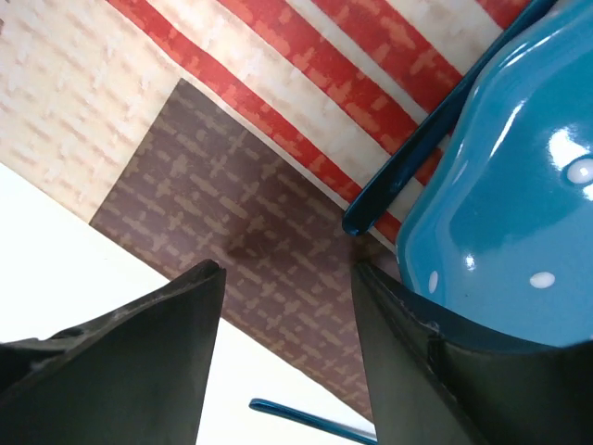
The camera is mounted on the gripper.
Input: Is the surface at [114, 335] further away from the camera than the surface at [371, 274]?
[A] Yes
[B] No
Output: [B] No
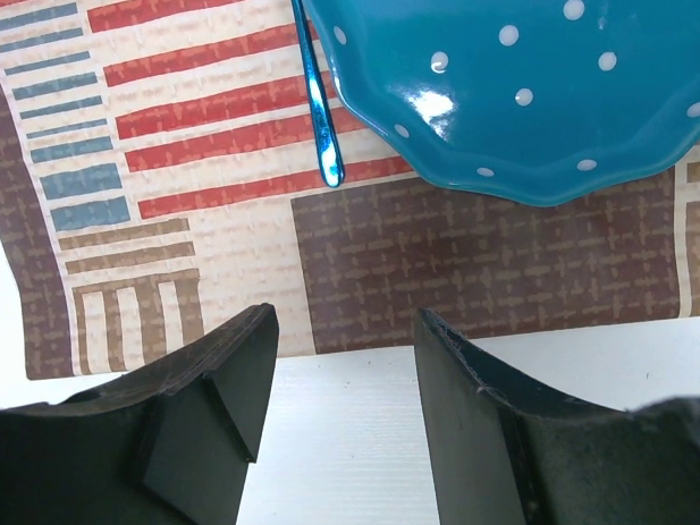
Input: Is the surface at [372, 439] further away from the camera than the surface at [565, 172]?
[A] No
[B] Yes
Output: [B] Yes
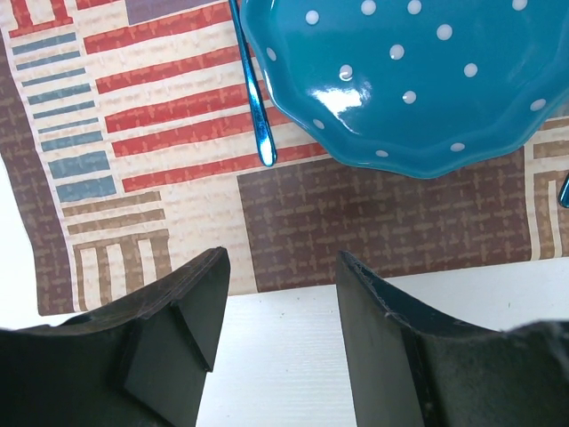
Input: Is the surface at [320, 406] further away from the camera than the surface at [133, 367]?
[A] No
[B] Yes
Output: [B] Yes
